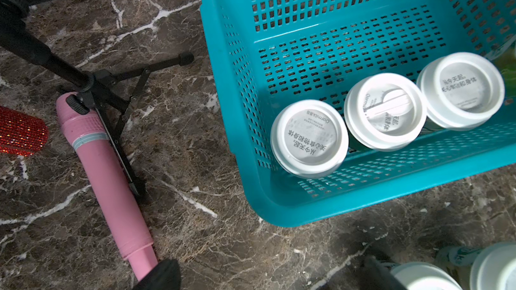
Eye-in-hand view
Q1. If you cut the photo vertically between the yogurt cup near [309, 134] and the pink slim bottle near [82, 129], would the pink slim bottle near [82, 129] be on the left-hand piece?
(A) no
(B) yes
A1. B

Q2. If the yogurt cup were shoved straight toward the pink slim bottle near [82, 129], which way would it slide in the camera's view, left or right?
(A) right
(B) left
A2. B

